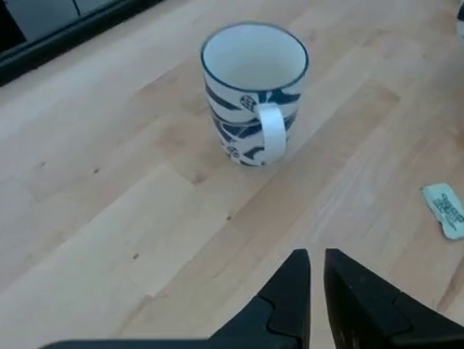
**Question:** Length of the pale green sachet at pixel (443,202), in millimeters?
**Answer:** 60 mm

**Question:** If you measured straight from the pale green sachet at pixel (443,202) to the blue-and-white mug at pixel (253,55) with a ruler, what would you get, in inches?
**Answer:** 9.1 in

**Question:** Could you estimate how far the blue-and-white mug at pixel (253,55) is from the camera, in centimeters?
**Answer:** 30.9 cm

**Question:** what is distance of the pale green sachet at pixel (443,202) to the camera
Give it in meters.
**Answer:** 0.351 m

